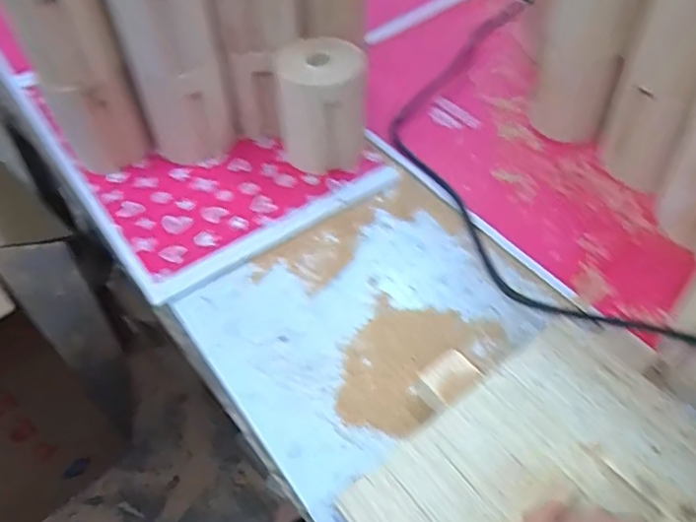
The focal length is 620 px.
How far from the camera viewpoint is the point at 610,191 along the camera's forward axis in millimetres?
579

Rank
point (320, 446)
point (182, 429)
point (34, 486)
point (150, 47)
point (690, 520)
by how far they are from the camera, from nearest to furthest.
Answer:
point (690, 520), point (320, 446), point (150, 47), point (34, 486), point (182, 429)

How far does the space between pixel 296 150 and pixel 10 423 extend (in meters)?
0.619

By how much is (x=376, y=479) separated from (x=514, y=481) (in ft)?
0.274

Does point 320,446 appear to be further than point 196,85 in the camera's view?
No

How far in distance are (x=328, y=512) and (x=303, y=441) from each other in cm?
5.0

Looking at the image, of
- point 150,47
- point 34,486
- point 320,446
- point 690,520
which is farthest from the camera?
point 34,486

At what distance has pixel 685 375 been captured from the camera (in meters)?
0.424

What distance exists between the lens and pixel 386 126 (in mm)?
625

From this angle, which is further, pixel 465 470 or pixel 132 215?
pixel 132 215

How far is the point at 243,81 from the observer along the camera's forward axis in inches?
23.38

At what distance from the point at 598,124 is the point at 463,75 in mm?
164

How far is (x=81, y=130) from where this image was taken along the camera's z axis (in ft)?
1.936

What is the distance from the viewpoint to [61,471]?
1020 millimetres

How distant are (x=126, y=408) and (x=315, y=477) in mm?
989

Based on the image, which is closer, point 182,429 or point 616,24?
point 616,24

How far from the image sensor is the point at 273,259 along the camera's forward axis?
535 millimetres

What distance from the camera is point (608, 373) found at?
41.5 centimetres

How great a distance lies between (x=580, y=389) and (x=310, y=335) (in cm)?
20.0

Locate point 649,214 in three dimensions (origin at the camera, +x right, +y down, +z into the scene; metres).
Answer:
(0.272, -0.042, 0.560)

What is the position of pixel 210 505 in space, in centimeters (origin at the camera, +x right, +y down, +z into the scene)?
(-24.1, 42.9, 108.6)

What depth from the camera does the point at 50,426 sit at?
93.8 centimetres

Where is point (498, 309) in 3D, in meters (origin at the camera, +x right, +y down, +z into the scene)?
(0.119, 0.039, 0.493)
